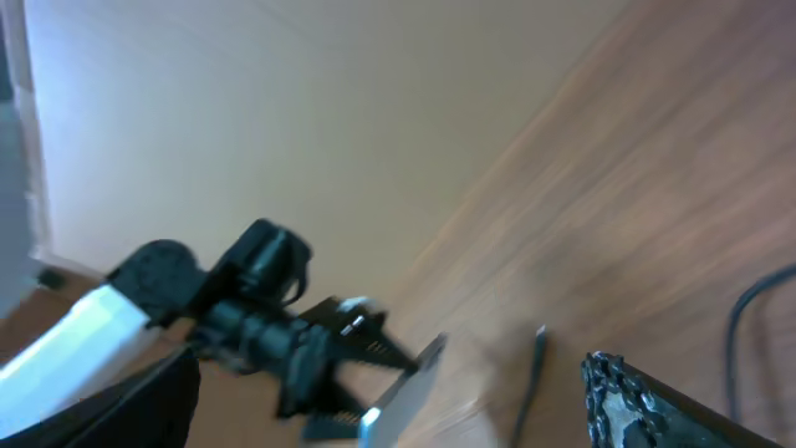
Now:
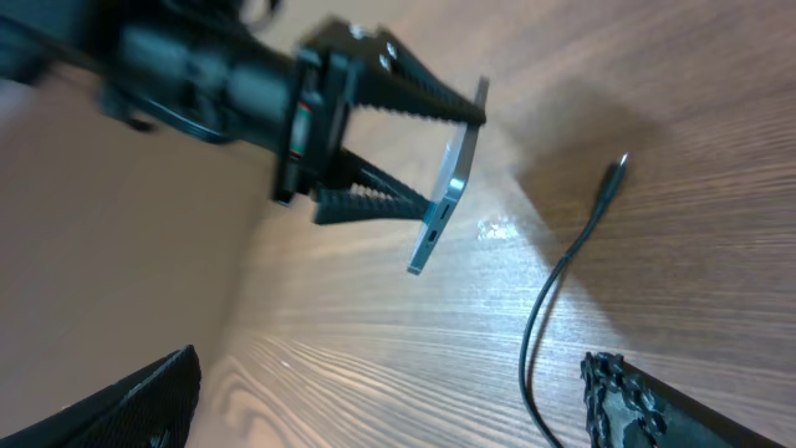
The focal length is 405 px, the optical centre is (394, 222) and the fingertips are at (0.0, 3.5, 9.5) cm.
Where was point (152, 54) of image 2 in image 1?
[225, 316]
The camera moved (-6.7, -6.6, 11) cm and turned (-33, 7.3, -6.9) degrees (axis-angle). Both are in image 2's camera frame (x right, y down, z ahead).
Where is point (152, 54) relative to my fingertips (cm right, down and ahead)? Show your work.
In image 1: (225, 316)
Lens distortion: small, but the parallax is too slight for a reliable depth
Depth ≈ 20.4 cm
Right of the camera ≈ -12.3 cm
Down from the camera ≈ -8.6 cm
Offset = (right, down, depth) − fingertips = (-12.3, -8.6, 20.4) − (0.0, 3.5, 9.5) = (-12.3, -12.1, 10.9) cm
If I closed now, would that point be between the fingertips? no
